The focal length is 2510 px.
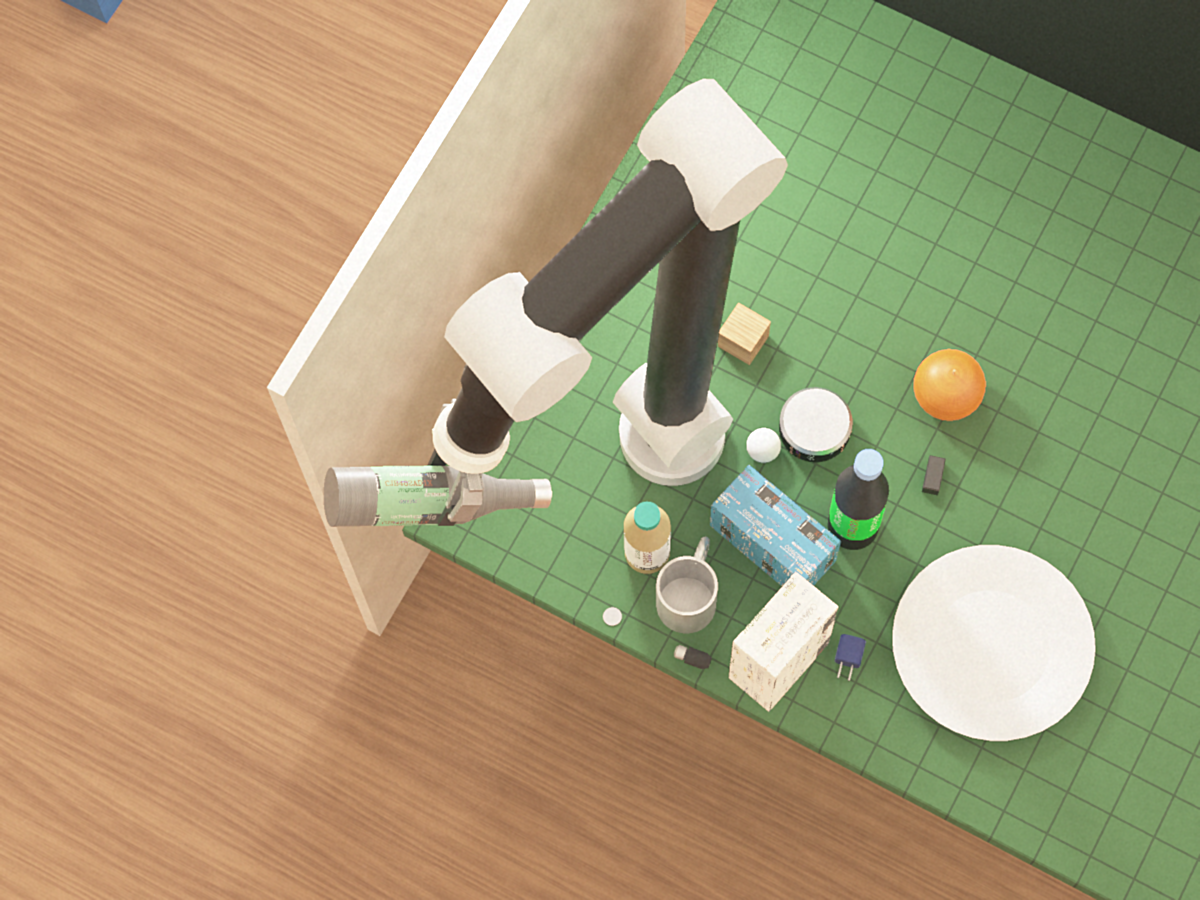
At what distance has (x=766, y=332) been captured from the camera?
2994 mm

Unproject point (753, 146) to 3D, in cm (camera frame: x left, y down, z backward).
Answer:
(-13.9, -27.5, -227.3)

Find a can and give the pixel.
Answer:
(815, 424)

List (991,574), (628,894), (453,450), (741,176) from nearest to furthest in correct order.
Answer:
(741,176) < (453,450) < (991,574) < (628,894)

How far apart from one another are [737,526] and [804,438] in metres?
0.153

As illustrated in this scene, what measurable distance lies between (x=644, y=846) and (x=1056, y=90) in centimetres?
116.6

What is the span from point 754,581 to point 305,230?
3.812 feet

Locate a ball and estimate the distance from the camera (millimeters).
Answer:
(763, 445), 2936 millimeters

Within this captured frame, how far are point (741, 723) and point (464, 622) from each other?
418 mm

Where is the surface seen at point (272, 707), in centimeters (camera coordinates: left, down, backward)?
(46.1, 36.3, -353.8)

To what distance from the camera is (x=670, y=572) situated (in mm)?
2880

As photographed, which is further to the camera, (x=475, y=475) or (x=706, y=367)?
(x=706, y=367)

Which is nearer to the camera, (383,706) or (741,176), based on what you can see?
(741,176)

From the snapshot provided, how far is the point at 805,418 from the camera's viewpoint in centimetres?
294.9

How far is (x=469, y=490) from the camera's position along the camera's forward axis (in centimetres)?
246.6

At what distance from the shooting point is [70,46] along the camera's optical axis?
12.749 ft

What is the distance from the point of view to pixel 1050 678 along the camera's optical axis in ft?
9.416

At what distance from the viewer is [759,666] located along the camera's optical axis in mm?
2731

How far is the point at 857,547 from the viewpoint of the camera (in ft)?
9.589
